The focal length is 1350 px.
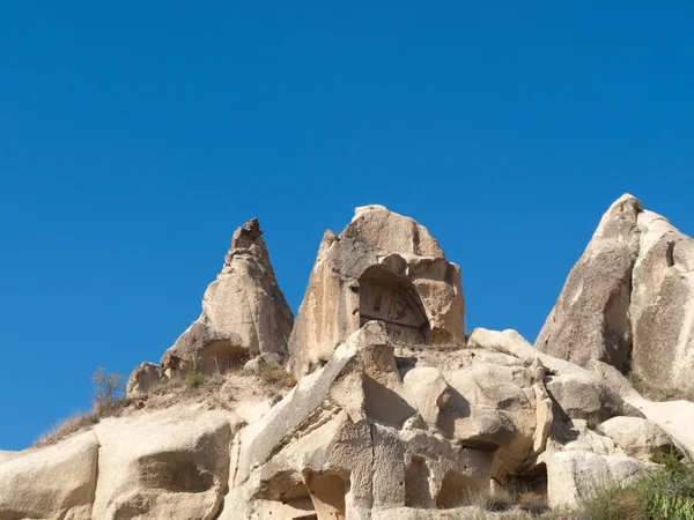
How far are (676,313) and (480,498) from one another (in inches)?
482

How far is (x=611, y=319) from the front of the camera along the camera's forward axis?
102 ft

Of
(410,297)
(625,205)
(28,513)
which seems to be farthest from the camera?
(625,205)

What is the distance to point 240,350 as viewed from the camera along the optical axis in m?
29.2

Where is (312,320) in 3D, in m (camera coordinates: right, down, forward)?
(-0.61, 1.09, 24.16)

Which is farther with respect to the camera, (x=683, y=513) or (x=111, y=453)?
(x=111, y=453)

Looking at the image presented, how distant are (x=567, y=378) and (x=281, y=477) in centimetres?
548

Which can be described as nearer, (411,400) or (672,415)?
(411,400)

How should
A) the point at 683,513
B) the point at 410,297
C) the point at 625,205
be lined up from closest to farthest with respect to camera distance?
the point at 683,513 → the point at 410,297 → the point at 625,205

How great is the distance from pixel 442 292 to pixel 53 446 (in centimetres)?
753

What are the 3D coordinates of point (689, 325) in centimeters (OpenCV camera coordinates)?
(750, 143, 2947)

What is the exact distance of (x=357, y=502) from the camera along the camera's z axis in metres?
18.5

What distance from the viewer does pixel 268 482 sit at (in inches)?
778

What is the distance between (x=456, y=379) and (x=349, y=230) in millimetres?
4647

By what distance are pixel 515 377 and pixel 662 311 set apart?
9933 millimetres

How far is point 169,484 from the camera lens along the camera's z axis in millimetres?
21219

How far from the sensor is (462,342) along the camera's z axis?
80.6 feet

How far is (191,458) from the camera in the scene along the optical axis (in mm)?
21172

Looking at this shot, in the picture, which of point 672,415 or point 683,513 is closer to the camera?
point 683,513

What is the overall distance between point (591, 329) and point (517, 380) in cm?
973

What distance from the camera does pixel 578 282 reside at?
1257 inches

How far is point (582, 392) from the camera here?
22062 millimetres

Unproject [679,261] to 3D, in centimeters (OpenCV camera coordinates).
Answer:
(760, 4, 3078)
